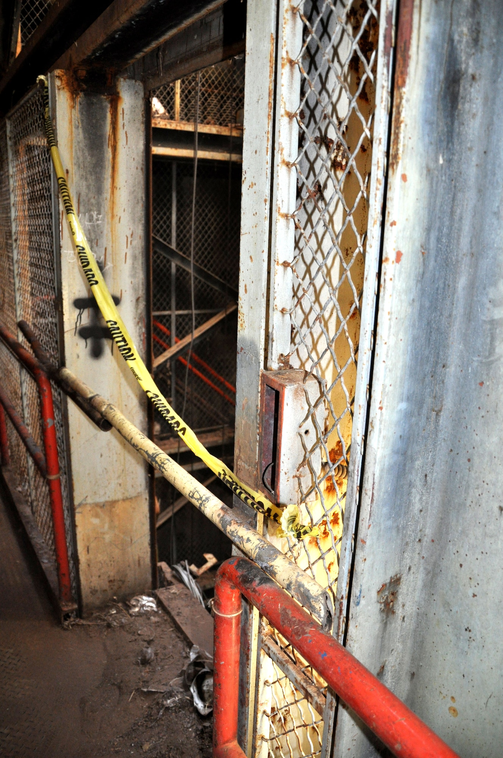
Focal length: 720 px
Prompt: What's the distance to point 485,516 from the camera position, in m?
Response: 1.667 meters.

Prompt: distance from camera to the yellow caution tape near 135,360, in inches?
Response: 99.4 inches.

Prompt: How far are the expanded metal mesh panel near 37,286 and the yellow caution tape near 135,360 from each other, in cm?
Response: 123.0 centimeters.

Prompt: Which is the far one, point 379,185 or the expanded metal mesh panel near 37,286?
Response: The expanded metal mesh panel near 37,286.

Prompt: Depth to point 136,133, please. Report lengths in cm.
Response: 306.4 centimeters.

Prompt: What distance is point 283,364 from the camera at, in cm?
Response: 186.2 centimeters.

